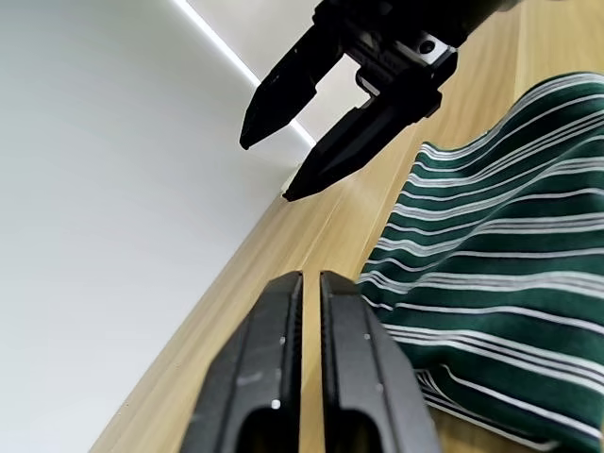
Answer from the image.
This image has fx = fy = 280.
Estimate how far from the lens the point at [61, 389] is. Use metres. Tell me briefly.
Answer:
Somewhere near 0.498 metres.
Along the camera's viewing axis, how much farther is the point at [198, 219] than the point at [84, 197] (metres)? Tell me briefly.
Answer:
About 0.142 metres.
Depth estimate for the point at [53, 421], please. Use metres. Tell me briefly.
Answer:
Roughly 0.476 metres from the viewpoint.
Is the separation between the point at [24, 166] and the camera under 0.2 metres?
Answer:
No.
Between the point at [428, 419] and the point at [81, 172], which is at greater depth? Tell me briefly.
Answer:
The point at [81, 172] is the more distant one.
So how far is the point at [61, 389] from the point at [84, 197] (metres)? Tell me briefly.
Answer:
About 0.361 metres.
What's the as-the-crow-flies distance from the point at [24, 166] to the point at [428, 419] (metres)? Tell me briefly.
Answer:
Estimated: 0.754 metres.
